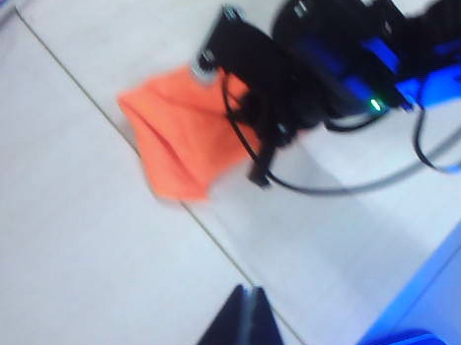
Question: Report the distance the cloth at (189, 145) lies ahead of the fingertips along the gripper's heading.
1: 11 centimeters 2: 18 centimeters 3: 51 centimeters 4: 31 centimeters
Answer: 4

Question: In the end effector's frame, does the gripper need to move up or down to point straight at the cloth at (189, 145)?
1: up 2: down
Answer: 2

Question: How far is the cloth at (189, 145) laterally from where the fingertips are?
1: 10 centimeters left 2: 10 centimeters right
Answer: 1

